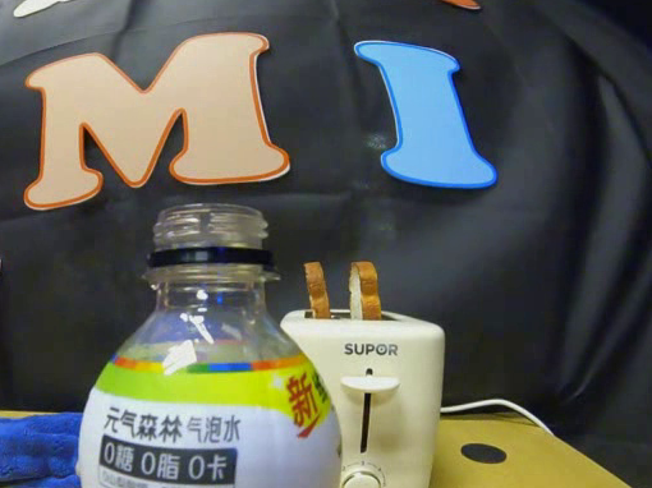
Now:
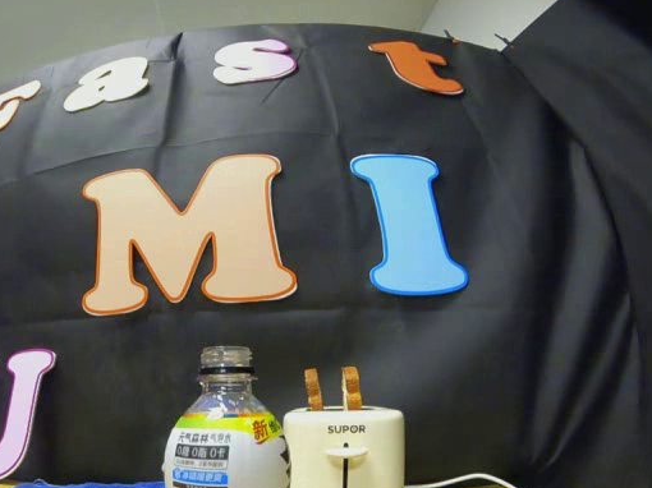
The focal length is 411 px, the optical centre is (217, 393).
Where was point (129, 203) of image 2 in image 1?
[81, 87]
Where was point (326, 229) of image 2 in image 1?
[326, 107]
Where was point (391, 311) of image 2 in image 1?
[407, 202]
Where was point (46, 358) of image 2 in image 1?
out of view
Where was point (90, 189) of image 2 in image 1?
[35, 78]
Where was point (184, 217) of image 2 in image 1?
[148, 95]
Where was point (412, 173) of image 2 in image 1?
[428, 64]
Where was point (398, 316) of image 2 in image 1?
[415, 209]
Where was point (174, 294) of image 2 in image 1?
[135, 178]
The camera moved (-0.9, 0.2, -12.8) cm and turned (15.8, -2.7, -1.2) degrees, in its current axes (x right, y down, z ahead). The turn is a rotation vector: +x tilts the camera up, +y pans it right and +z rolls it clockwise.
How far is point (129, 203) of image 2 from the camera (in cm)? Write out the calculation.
In image 1: (81, 87)
Lens distortion: too large to triangulate
Estimated depth ≈ 79.3 cm
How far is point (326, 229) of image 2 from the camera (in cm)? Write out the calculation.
In image 1: (326, 107)
Lens distortion: too large to triangulate
Estimated depth ≈ 76.4 cm
